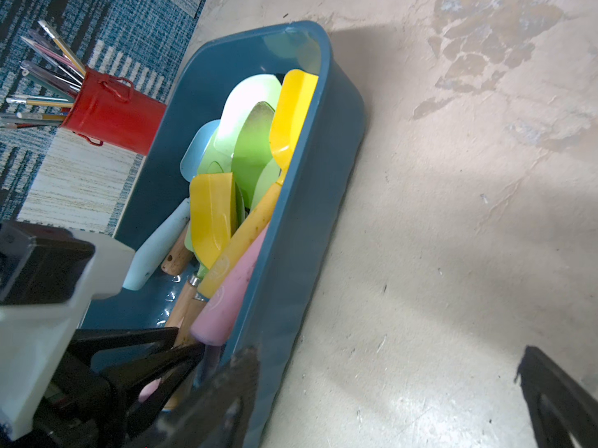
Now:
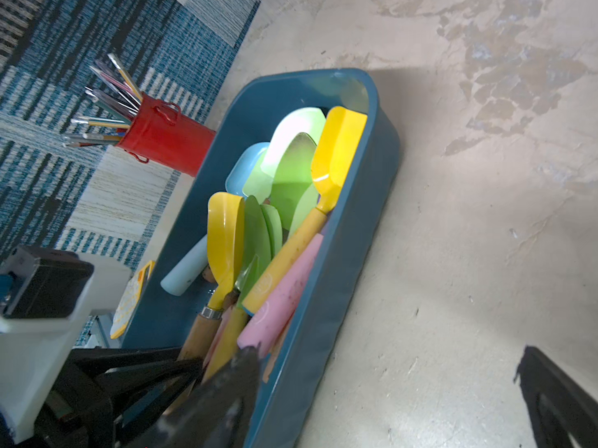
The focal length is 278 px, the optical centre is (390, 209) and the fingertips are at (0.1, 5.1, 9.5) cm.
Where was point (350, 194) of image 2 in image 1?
[301, 164]
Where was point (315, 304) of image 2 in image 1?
[268, 285]
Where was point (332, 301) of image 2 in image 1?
[294, 282]
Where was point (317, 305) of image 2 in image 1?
[271, 287]
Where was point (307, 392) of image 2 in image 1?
[272, 377]
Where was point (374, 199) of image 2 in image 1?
[336, 169]
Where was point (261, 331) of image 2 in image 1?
[216, 317]
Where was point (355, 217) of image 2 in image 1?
[312, 189]
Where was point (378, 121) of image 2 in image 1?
[336, 82]
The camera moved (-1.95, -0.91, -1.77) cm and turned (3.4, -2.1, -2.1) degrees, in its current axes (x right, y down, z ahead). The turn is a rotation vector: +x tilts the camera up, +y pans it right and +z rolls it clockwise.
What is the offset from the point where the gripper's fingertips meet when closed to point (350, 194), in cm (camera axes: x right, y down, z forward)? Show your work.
Same point in image 1: (301, 164)
Lens distortion: small
With the camera's turn undone = (301, 164) rotated by (-3.4, 2.1, 2.1) degrees = (314, 178)
Parallax in x = 314 - 350 = -36 px
Pixels from centre = 314 - 390 = -76 px
Depth = (focal length * move right - pixels from centre * move ahead) / parallax = (278 * (-1.95) - (-76) * (-1.77)) / (-36) = (-542.1 - 134.52) / (-36) = -676.62 / (-36) = 18.8 cm
Right of the camera = (x - centre x) * depth / focal length = (350 - 390) * 18.8 / 278 = -2.7 cm
Down from the camera = (y - centre y) * depth / focal length = (194 - 209) * 18.8 / 278 = -1.0 cm
From the fingertips = (right, down, depth) - fingertips = (-2.7, -1.0, 18.8) - (0.1, 5.1, 9.5) = (-2.8, -6.1, 9.3) cm
If I closed now, would that point be between the fingertips? no
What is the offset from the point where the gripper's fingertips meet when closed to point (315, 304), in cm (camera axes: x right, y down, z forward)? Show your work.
Same point in image 1: (268, 285)
Lens distortion: small
With the camera's turn undone = (268, 285) rotated by (-3.4, 2.1, 2.1) degrees = (275, 297)
Parallax in x = 275 - 315 = -40 px
Pixels from centre = 275 - 390 = -115 px
Depth = (focal length * move right - pixels from centre * move ahead) / parallax = (278 * (-1.95) - (-115) * (-1.77)) / (-40) = (-542.1 - 203.55) / (-40) = -745.65 / (-40) = 18.6 cm
Right of the camera ~ -5.0 cm
Down from the camera ~ 6.0 cm
From the fingertips = (right, down, depth) - fingertips = (-5.0, 6.0, 18.6) - (0.1, 5.1, 9.5) = (-5.1, 0.9, 9.1) cm
If I closed now, would that point be between the fingertips? no
